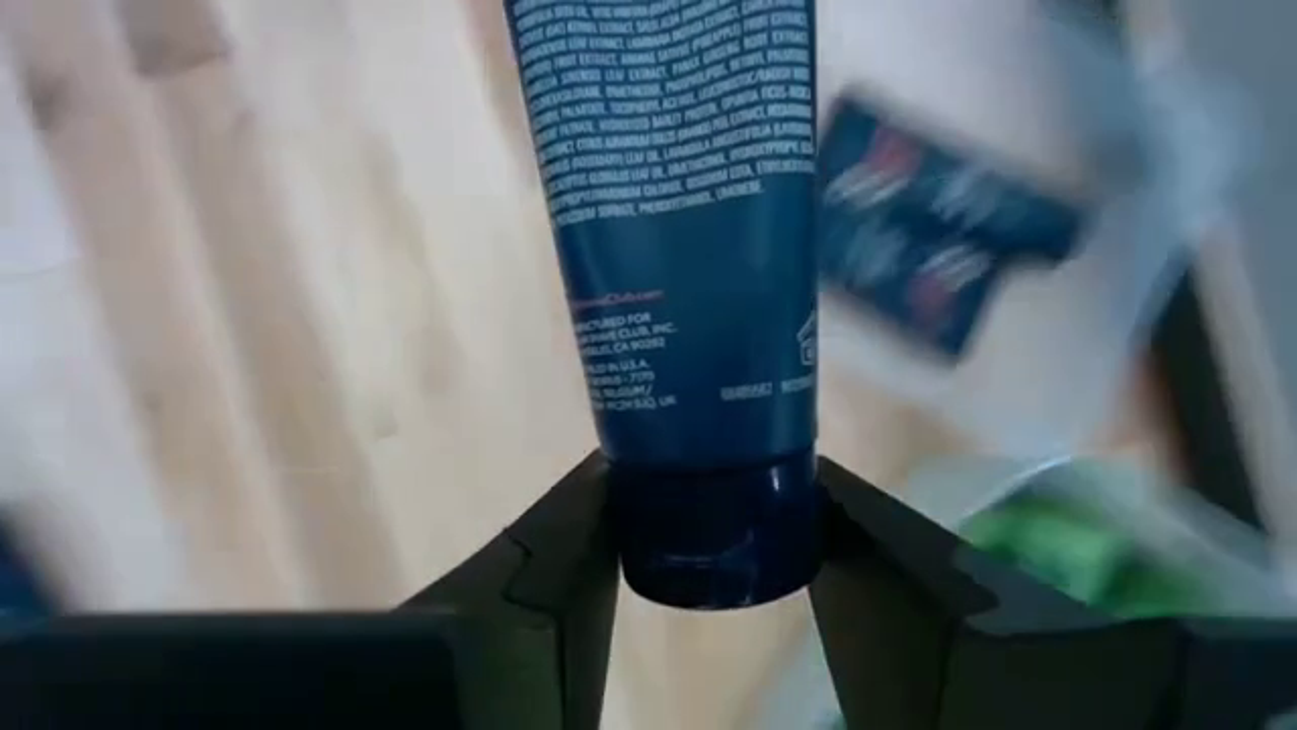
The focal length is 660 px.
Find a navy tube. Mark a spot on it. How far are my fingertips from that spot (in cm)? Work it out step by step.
Where the fingertips would meet: at (713, 480), depth ≈ 10.9 cm
Navy tube: at (669, 82), depth ≈ 6.8 cm
Forward = object depth − fingertip depth = 6.8 − 10.9 = -4.1 cm
Right of the fingertips ≈ -0.8 cm
Down from the fingertips ≈ -4.8 cm
Total distance = √(forward² + right² + down²) = √((-4.1)² + (-0.8)² + (-4.8)²) = 6.4 cm
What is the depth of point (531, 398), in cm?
26.8
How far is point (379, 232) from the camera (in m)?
0.264
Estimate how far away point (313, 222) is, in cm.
26.3
